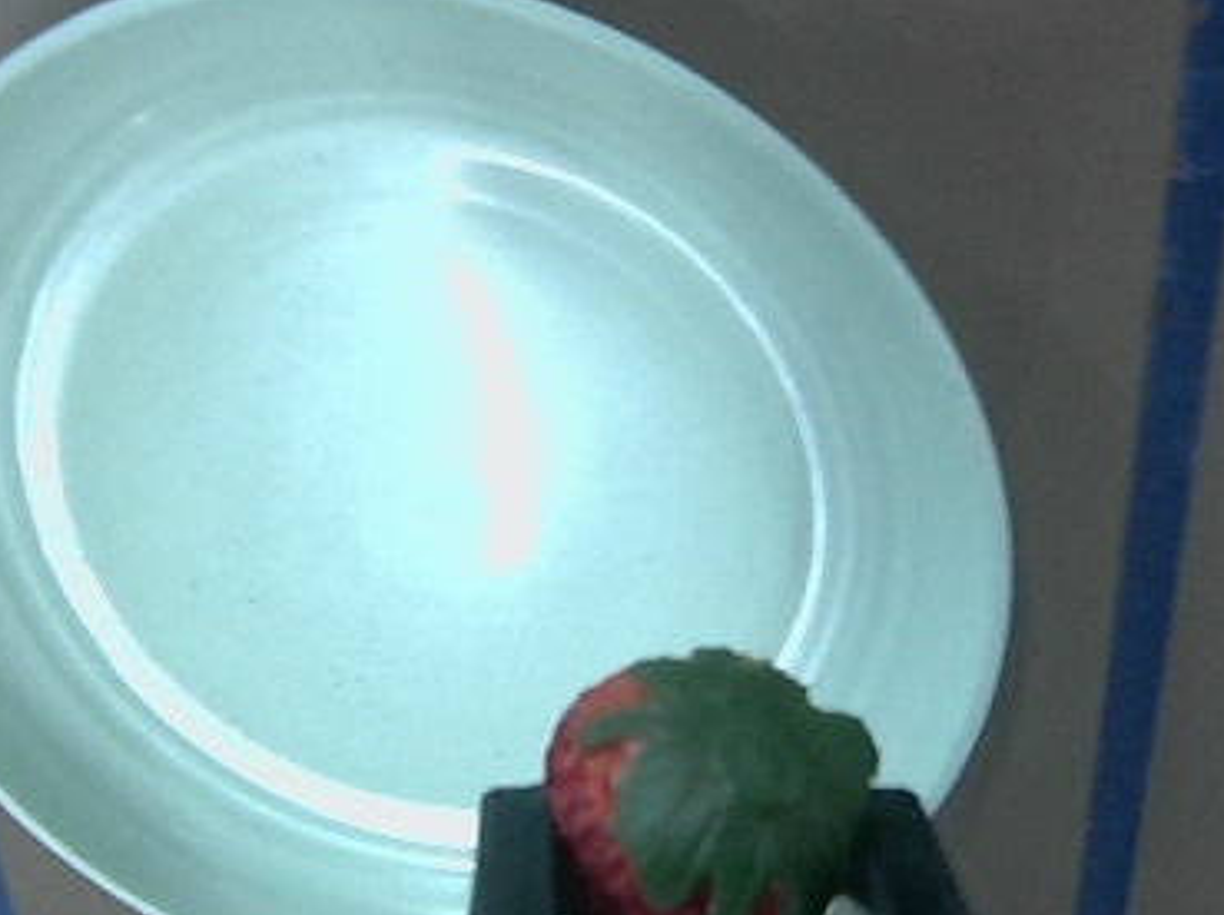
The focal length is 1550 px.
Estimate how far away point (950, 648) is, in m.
0.256
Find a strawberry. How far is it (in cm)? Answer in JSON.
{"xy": [704, 793], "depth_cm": 13.3}
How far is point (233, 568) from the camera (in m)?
0.285
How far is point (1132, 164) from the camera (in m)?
0.234
